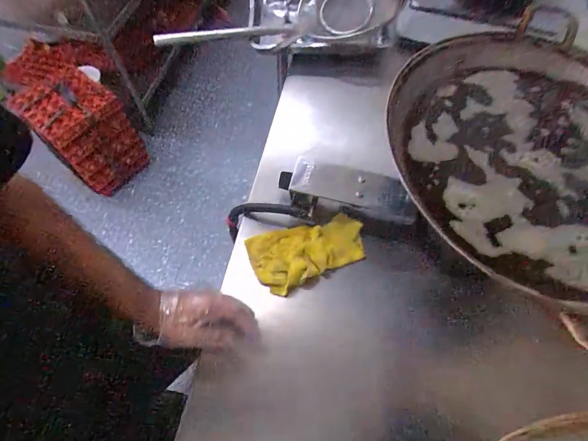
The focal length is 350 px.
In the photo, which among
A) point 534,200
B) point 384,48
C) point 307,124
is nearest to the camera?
point 534,200

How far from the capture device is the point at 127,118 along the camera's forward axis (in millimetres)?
1590

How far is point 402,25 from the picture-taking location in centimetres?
82.9

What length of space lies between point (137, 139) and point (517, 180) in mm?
1581

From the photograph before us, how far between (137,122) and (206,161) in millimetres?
384

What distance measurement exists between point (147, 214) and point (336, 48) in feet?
3.60

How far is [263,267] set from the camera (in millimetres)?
641

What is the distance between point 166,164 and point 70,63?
53.8 cm

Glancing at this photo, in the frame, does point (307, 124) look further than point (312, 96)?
Yes

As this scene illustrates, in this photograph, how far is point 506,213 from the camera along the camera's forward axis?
457 millimetres

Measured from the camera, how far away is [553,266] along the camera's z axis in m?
0.43

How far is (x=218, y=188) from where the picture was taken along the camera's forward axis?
5.378 ft

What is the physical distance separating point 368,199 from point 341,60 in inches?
16.78

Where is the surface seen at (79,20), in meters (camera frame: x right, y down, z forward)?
(-0.740, -0.691, 1.208)

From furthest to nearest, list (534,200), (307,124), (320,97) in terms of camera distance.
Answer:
(307,124), (320,97), (534,200)

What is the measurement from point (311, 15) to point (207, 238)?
959mm

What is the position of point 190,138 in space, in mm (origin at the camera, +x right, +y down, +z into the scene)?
(-512, -404, 1721)

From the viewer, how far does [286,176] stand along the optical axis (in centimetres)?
68.2

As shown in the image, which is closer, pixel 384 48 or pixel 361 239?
pixel 361 239

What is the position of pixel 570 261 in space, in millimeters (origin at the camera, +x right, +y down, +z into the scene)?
(341, 51, 432)

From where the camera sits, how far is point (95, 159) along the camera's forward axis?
58.59 inches

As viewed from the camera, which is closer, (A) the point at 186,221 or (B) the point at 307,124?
(B) the point at 307,124

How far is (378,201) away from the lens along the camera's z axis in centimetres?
65.1
